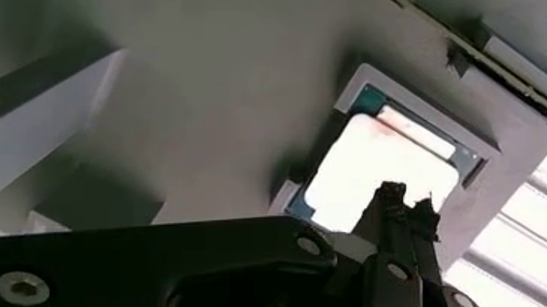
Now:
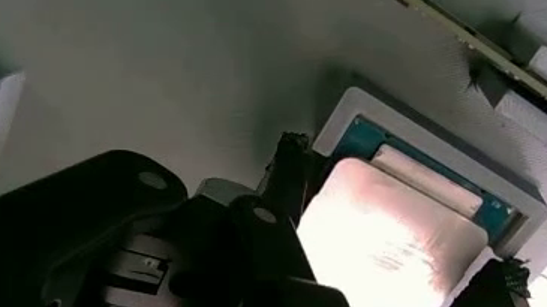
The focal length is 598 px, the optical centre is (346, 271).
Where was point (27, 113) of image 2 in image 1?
[125, 79]
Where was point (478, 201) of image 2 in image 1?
[452, 148]
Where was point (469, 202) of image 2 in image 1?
[446, 149]
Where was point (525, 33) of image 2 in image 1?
[485, 28]
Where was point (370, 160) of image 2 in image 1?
[375, 117]
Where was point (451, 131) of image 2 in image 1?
[434, 98]
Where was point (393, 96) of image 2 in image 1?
[392, 72]
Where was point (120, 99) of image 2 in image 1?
[194, 71]
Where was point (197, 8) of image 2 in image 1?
[254, 6]
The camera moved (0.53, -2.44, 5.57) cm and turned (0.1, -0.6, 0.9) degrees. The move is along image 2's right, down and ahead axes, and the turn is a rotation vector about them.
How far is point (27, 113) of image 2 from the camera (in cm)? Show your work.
Same point in image 1: (125, 79)
Lens distortion: small
Without the rotation = (125, 79) rotated by (-0.1, 0.6, -0.9) degrees = (129, 84)
Parallax in x = 129 - 27 = 102 px
Pixels from centre = 129 - 346 = -217 px
Depth = (focal length * move right - pixels from centre * move ahead) / parallax = (598 * 0.53 - (-217) * 5.57) / 102 = (316.94 - (-1208.69)) / 102 = 1525.63 / 102 = 15.0 cm
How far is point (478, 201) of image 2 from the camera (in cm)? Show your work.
Same point in image 1: (452, 148)
Lens distortion: small
Without the rotation = (452, 148) rotated by (-0.1, 0.6, -0.9) degrees = (456, 147)
Parallax in y = 147 - 201 = -54 px
Pixels from centre = 147 - 271 = -124 px
Depth = (focal length * move down - pixels from centre * move ahead) / parallax = (598 * (-2.44) - (-124) * 5.57) / (-54) = (-1459.12 - (-690.68)) / (-54) = -768.44 / (-54) = 14.2 cm
